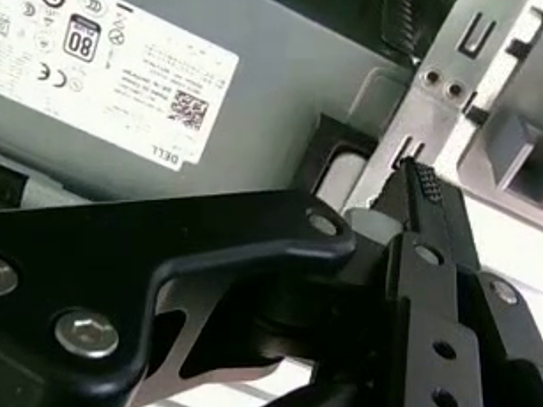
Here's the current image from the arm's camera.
**Say the depth of point (x=395, y=43). Tell me briefly.**
Approximately 21.1 centimetres.

**In the actual world, point (x=384, y=154) is how far from point (x=370, y=372)? Tell me briefly.**
I get 10.6 centimetres.

**Which is nearer to the camera, would you say: point (x=75, y=344) or point (x=230, y=115)? Tell me briefly.**
Point (x=75, y=344), I think.

**camera to point (x=53, y=115) longer than camera to point (x=540, y=128)? Write 1 for yes and 0 for no.**
0

**Range to point (x=384, y=154)? Tell me briefly.**
19.6 centimetres.

